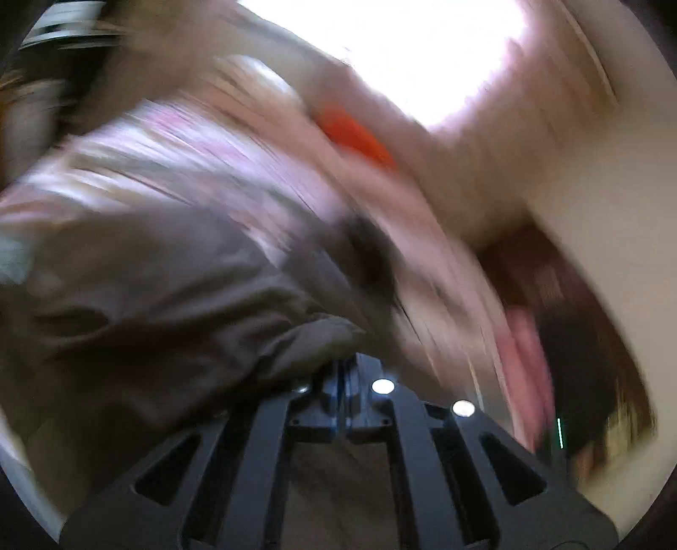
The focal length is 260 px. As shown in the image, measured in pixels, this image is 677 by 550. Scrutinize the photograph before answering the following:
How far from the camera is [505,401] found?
25.95 inches

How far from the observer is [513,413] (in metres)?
0.645

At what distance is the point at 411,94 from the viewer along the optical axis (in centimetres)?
119.9

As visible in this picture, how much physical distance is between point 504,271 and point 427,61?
1.456 metres

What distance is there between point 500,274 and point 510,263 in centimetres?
11.6

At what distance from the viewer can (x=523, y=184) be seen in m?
1.527

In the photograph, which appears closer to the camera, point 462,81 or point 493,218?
point 462,81

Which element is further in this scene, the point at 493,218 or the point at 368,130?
the point at 493,218

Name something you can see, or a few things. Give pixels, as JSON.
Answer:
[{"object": "jacket", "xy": [169, 305]}]

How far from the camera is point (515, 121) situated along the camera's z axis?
4.026 feet

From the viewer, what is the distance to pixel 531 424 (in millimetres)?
621

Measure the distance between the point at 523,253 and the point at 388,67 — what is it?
1.489 metres

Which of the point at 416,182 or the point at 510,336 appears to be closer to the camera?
the point at 510,336

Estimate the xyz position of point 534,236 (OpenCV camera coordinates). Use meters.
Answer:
(1.409, -0.241, 1.478)

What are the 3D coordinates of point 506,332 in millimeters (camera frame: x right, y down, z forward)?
(735, 274, 947)

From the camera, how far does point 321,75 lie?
1120 mm

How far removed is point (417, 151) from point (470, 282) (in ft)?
2.817

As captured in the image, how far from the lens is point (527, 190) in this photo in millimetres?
1549
